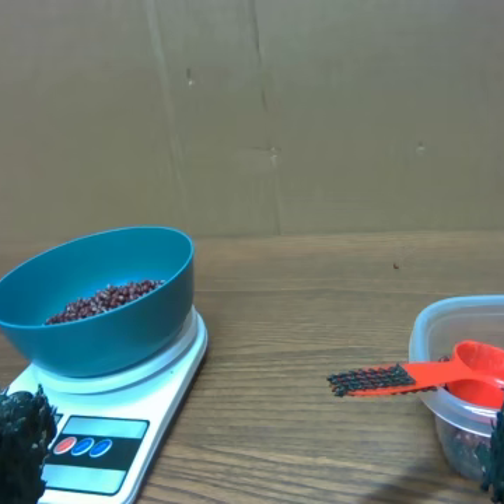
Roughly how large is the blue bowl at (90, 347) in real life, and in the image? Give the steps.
Physical size: about 13.8 cm
Opposite edges: (5, 335), (192, 273)
Size in the image = sqrt((192 - 5)^2 + (335 - 273)^2) = 197 px
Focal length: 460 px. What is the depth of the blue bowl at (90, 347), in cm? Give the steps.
Distance = focal length * physical size / size in the image = 460 * 13.8 / 197 = 32.2 cm
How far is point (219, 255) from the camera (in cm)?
61.8
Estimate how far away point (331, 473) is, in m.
0.291
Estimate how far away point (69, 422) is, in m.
0.335
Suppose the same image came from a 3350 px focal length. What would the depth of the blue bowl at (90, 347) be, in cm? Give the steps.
Distance = focal length * physical size / size in the image = 3350 * 13.8 / 197 = 234.7 cm
